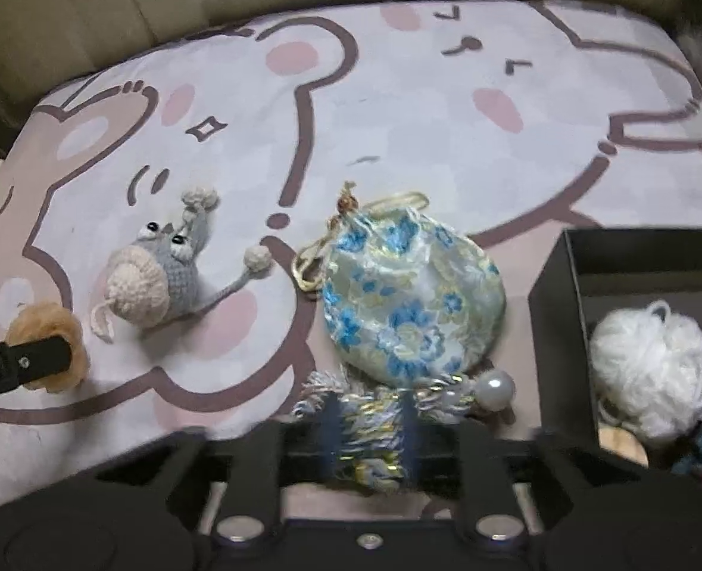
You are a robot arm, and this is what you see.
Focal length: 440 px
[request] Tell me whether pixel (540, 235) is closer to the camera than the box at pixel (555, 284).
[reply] No.
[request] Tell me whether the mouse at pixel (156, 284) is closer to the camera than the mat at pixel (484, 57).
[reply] Yes.
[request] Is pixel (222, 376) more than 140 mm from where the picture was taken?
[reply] Yes.
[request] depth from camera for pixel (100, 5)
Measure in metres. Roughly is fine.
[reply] 0.29 m.
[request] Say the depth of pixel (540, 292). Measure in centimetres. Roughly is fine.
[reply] 20 cm.
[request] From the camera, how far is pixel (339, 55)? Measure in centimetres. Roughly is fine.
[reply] 32 cm.
